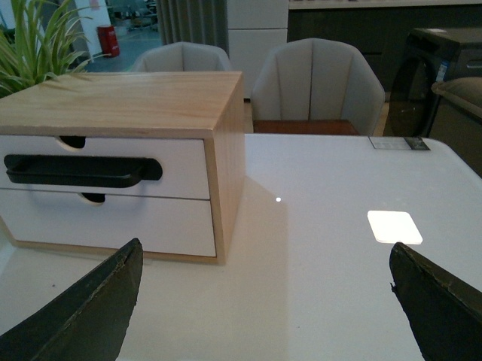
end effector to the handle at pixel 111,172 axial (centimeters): 21.8
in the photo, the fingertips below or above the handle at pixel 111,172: below
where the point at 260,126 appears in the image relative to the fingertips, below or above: above
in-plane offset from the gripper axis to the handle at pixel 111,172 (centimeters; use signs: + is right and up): (-15.3, -8.6)
